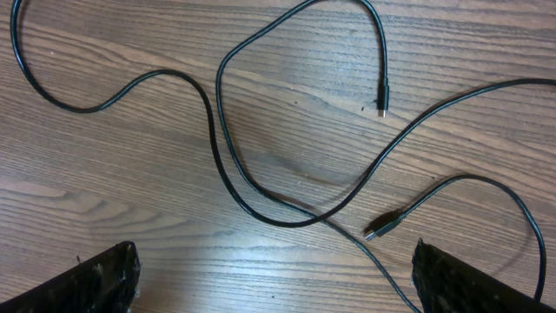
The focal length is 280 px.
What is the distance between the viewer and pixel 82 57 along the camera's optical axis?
27.0 centimetres

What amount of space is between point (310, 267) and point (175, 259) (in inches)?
5.96

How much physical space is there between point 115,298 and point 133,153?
23.5 cm

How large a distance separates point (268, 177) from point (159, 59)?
0.16 meters

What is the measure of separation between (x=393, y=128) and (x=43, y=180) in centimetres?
37.0

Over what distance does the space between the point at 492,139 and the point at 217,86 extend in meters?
0.28

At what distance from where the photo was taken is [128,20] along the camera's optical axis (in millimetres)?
261

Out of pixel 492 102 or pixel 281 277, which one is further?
pixel 281 277

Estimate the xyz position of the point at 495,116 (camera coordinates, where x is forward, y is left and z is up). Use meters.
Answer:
(0.272, -0.211, 0.039)

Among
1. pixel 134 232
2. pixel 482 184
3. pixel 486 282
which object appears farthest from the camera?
pixel 134 232

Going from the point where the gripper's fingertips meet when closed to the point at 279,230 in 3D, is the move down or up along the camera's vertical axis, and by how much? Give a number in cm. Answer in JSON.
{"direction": "down", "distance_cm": 4.6}

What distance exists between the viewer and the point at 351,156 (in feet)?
0.93

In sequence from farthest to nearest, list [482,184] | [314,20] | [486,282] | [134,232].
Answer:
[134,232]
[482,184]
[314,20]
[486,282]

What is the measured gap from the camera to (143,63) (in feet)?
0.88

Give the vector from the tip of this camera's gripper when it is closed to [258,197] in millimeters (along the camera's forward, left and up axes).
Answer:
(202, 21, -9)

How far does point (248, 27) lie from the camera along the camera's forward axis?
260mm

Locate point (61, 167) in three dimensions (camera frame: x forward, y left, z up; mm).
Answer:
(296, 231, -11)

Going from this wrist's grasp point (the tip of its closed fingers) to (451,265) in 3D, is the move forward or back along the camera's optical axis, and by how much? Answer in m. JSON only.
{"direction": "back", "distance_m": 0.020}

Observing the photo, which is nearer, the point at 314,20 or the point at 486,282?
the point at 486,282

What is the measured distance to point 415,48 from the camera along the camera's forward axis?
0.26 m

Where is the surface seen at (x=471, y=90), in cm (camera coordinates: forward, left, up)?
(26.7, -18.3, 6.3)

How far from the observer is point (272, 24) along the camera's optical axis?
25.8cm

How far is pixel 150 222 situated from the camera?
1.007ft

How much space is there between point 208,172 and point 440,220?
0.25 metres

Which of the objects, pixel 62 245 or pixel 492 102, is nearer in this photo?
pixel 492 102

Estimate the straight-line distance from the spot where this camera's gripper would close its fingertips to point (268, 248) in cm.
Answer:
22.5

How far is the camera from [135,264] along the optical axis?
9.3 centimetres
